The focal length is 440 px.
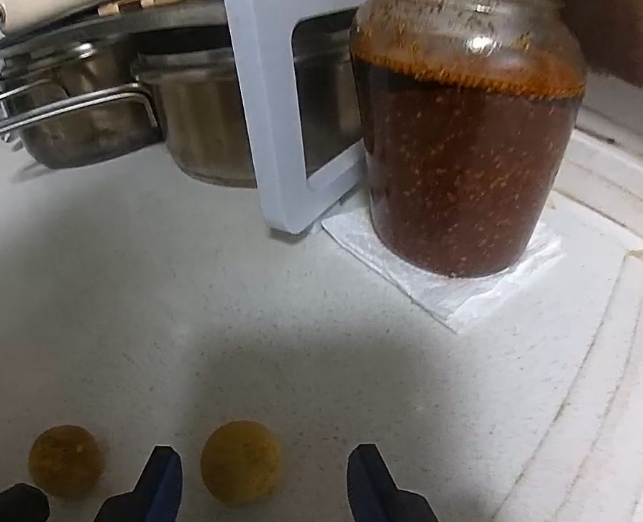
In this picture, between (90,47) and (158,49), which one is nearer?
(158,49)

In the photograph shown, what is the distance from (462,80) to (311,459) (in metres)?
0.143

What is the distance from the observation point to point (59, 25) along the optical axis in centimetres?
24.1

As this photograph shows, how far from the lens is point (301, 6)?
161 millimetres

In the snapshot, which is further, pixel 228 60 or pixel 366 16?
pixel 228 60

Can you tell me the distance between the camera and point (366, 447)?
0.110 m

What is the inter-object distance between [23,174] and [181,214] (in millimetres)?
225

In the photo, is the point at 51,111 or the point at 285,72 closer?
the point at 285,72

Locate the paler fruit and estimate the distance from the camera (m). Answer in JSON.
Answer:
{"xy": [241, 461], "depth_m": 0.122}

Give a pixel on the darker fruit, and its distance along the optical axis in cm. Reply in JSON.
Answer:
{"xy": [65, 460], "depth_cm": 12.1}

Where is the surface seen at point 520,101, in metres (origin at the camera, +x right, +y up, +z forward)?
(0.072, 0.060, 0.143)

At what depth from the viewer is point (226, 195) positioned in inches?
10.97

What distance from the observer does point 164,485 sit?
91 mm

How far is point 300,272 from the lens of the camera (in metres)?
0.218

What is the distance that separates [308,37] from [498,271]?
0.499 ft

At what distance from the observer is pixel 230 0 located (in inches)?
5.69

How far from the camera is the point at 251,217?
0.257 metres

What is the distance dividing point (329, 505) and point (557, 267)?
174mm

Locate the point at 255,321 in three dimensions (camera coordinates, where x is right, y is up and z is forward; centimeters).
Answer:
(-2.9, -2.7, 19.4)
